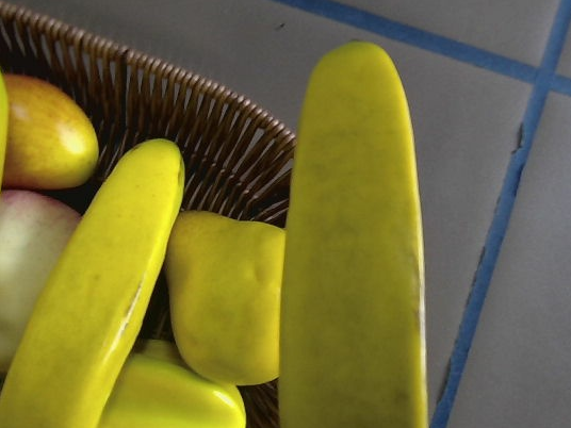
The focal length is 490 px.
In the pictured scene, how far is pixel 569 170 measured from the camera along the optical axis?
11.56 inches

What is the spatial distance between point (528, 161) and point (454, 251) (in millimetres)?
71

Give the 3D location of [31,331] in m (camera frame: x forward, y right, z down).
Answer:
(0.188, -0.095, 0.044)

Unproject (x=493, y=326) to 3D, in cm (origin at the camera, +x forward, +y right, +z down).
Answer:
(29.9, 12.9, 7.0)

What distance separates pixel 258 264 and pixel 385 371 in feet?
0.413

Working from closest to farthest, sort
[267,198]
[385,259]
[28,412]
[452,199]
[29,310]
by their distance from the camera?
[385,259] → [28,412] → [29,310] → [267,198] → [452,199]

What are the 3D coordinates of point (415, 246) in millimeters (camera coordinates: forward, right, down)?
(103, 28, 7)

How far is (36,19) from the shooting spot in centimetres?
22.9

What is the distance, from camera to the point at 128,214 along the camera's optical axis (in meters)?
0.211

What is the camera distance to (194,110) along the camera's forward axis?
247 mm

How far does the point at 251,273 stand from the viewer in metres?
0.213

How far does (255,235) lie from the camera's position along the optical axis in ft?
0.748

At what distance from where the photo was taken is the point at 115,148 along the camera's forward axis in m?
0.272

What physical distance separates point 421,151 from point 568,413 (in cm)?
19.3

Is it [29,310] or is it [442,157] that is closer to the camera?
[29,310]

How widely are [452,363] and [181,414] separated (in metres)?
0.170

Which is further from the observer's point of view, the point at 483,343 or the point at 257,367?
the point at 483,343

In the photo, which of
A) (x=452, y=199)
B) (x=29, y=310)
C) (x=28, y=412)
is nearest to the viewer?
(x=28, y=412)

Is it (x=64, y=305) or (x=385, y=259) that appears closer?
(x=385, y=259)

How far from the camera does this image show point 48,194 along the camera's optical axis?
0.807 ft

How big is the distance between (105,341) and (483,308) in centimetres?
21.8

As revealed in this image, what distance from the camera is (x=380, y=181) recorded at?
0.113 metres

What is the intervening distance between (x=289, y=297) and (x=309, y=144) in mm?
44
